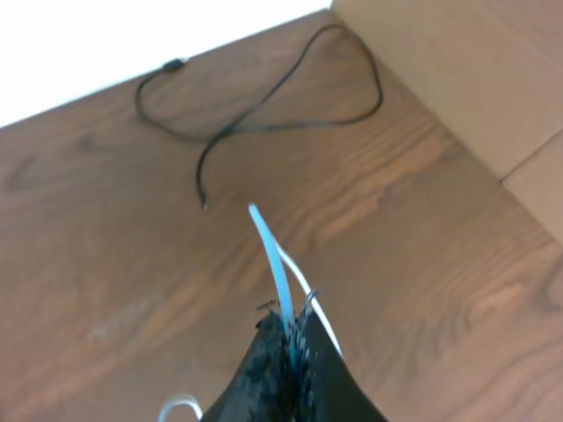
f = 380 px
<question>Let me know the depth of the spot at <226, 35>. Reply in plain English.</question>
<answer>The camera is separated from the spot at <226, 35> by 58.7 cm.</answer>
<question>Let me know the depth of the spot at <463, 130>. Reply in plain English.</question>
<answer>The camera is separated from the spot at <463, 130> by 55.0 cm.</answer>
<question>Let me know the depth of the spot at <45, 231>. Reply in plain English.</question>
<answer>The camera is separated from the spot at <45, 231> by 43.9 cm.</answer>
